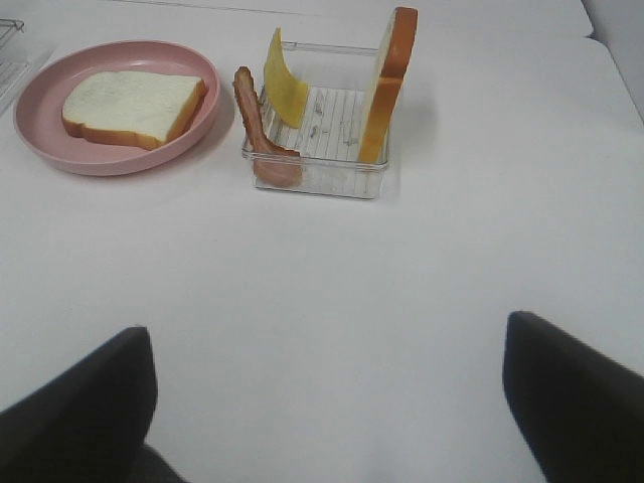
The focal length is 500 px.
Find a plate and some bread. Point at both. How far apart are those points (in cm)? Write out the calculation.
Plate: at (38, 106), depth ≈ 53.4 cm
Bread: at (126, 108), depth ≈ 51.4 cm
Offset in the image plane ≈ 10.0 cm
Depth offset = 53.4 − 51.4 = 2.0 cm
Distance = √(offset in the image plane² + depth offset²) = √(10.0² + 2.0²) = 10.2 cm
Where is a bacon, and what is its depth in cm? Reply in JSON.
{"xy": [283, 175], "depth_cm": 46.5}
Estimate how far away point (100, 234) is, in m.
0.447
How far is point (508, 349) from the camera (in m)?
0.118
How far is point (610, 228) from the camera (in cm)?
45.9
